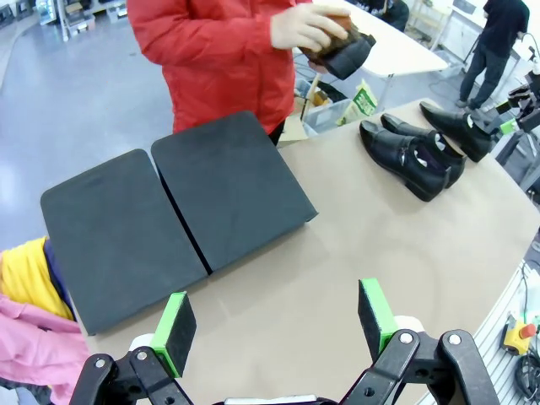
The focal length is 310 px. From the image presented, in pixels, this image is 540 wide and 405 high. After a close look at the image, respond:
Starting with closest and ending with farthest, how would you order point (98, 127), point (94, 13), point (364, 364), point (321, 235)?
point (364, 364)
point (321, 235)
point (98, 127)
point (94, 13)

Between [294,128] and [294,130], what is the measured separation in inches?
0.50

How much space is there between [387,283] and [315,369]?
0.718 ft

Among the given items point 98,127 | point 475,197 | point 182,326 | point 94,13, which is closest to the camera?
point 182,326

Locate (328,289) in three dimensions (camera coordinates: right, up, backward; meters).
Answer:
(0.102, -0.148, -0.529)

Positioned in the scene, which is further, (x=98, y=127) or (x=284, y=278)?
(x=98, y=127)

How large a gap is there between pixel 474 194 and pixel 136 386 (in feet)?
2.912

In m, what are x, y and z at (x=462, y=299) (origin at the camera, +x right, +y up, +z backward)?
(0.406, -0.196, -0.541)

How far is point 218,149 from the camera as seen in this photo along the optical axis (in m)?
0.537

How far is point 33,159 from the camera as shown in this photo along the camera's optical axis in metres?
1.705

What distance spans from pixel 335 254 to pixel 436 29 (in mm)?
4472

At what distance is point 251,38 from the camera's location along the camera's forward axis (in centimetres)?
45.0

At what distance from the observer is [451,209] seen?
26.70 inches

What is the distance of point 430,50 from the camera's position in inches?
134.77

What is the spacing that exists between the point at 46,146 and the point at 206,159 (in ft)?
6.614

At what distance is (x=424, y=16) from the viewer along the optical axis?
343.3 centimetres

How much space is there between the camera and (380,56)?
1101 mm

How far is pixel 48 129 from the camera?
1879 millimetres

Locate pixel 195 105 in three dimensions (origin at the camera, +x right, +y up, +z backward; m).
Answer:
(-0.172, 0.232, -0.654)

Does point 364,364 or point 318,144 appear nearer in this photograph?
point 364,364

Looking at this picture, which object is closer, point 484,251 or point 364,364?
point 364,364

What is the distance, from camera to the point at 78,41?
8.857ft

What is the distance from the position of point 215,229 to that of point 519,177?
304.0 centimetres
